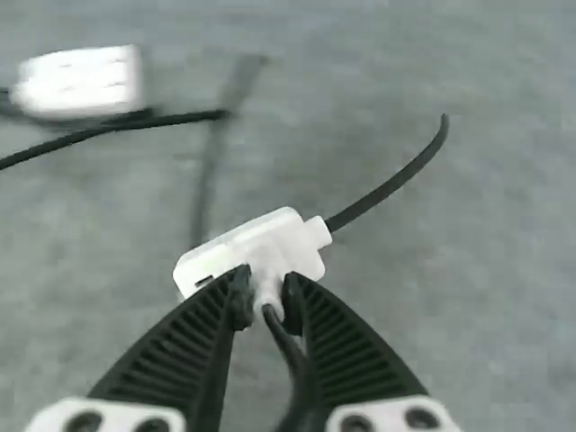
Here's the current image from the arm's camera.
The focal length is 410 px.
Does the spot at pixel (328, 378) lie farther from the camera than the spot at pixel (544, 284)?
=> No
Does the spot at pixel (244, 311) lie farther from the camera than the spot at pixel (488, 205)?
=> No
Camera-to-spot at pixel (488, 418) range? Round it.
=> 0.25 metres
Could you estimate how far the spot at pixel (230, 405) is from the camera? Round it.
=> 0.23 metres
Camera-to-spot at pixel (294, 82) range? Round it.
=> 0.24 metres
